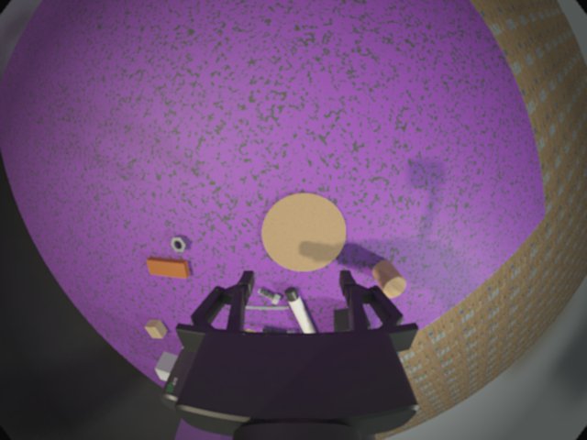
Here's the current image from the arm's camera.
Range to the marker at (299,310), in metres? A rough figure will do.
Its depth is about 0.28 metres.
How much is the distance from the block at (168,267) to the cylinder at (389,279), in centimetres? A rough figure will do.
My estimate is 28 centimetres.
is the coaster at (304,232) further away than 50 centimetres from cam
Nope.
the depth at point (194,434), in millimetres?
Approximately 950 millimetres.
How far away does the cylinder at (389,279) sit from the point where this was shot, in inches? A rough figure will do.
9 inches or so.
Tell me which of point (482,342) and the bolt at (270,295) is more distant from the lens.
Point (482,342) is farther.
